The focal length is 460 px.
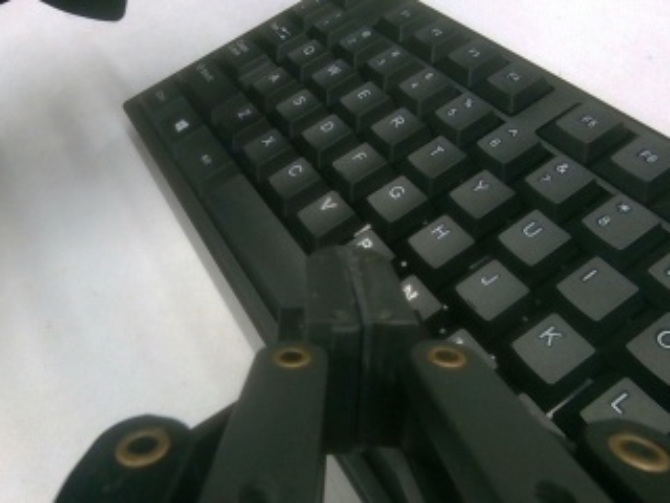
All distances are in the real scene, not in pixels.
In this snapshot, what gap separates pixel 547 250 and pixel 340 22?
0.423ft

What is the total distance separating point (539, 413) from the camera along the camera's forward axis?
100mm

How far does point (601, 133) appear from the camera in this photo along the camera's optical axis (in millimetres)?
137

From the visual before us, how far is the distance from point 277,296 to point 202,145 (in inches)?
2.91

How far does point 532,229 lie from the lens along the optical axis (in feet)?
0.41

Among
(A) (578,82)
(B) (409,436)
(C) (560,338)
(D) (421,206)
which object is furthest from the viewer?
(A) (578,82)

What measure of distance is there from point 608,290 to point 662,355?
0.68 inches

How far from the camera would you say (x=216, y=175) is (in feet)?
0.51

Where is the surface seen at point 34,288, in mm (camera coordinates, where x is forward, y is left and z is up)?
(160, 112, -14)

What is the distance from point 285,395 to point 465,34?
16.1cm

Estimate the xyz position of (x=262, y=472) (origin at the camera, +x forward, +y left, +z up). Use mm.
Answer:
(48, 8, -24)

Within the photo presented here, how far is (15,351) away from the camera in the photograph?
14.7 centimetres

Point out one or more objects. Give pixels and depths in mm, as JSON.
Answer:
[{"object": "keyboard", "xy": [509, 158], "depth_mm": 137}]

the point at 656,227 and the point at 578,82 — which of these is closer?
the point at 656,227

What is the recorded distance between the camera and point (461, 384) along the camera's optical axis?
0.210ft

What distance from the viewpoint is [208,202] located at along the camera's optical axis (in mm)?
150

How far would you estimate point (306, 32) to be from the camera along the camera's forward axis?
0.19m

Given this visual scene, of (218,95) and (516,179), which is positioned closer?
(516,179)
